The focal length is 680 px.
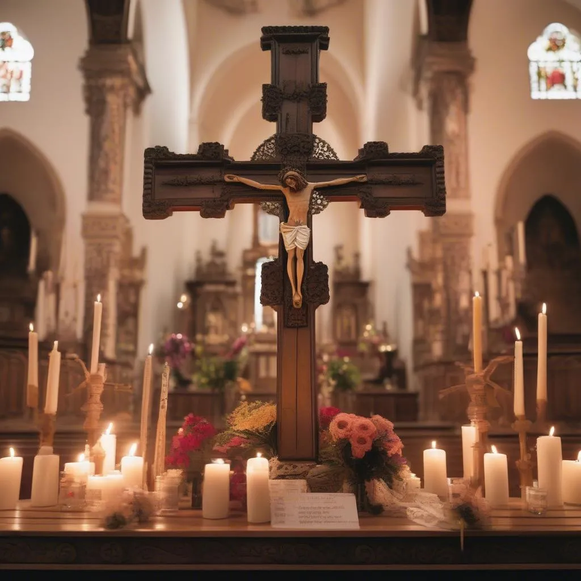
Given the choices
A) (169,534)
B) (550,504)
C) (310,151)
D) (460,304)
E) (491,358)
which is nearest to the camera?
(169,534)

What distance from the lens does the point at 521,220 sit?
1255 cm

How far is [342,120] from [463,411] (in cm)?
1103

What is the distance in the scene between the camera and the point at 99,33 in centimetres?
1134

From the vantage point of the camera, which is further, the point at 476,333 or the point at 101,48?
the point at 101,48

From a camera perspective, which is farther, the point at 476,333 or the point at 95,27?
the point at 95,27

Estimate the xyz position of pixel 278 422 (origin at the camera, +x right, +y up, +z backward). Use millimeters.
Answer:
(-53, -608, -3135)

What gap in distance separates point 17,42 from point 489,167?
8.39m

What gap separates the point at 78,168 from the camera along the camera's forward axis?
36.5 feet

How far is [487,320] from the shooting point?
10461 mm

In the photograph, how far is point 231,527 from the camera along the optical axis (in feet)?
7.94

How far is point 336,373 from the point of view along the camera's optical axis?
10.5 metres

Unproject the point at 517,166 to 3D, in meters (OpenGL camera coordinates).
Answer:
(3.91, 2.14, -11.77)

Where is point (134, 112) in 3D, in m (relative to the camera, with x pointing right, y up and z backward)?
(-2.80, 3.21, -12.28)

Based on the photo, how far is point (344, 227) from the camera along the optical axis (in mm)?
18656

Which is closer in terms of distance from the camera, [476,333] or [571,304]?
[476,333]

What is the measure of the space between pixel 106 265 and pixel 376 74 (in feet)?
25.9

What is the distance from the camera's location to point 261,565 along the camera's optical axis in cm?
229

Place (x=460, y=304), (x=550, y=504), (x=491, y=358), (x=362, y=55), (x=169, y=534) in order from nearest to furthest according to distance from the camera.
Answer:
(x=169, y=534) < (x=550, y=504) < (x=491, y=358) < (x=460, y=304) < (x=362, y=55)

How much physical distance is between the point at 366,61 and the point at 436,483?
49.5ft

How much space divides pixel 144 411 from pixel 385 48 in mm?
13080

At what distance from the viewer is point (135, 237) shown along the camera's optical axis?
1216cm

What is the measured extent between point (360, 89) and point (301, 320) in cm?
1463
